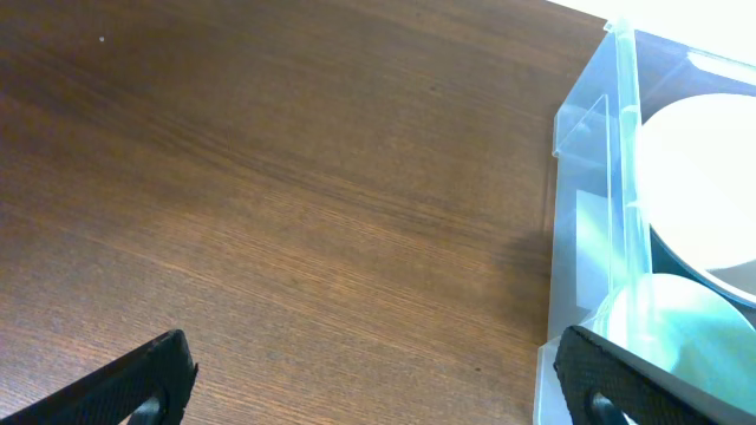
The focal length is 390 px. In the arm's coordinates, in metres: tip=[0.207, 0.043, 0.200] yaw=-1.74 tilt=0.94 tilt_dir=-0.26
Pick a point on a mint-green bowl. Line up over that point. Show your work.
Mint-green bowl: pixel (673, 337)
Spot straight below the gripper: (339, 391)
Error right in the picture ≈ 0.272 m
Error up in the picture ≈ 0.042 m
Picture right, in the arm's axes = (cos(yaw), sin(yaw)) = (cos(-1.74), sin(-1.74)) = (-0.168, -0.986)
Picture up, in the arm's axes = (-sin(yaw), cos(yaw)) = (0.986, -0.168)
Move = error right × picture right + error up × picture up = 0.272 × (-0.168, -0.986) + 0.042 × (0.986, -0.168) = (-0.004, -0.275) m
Target = tip + move = (0.207, 0.043) + (-0.004, -0.275) = (0.203, -0.232) m
Length of the move = √((-0.004)² + (-0.275)²) = 0.275 m
Lined up before the move (within 0.02 m)? 0.275 ≥ 0.02, so no
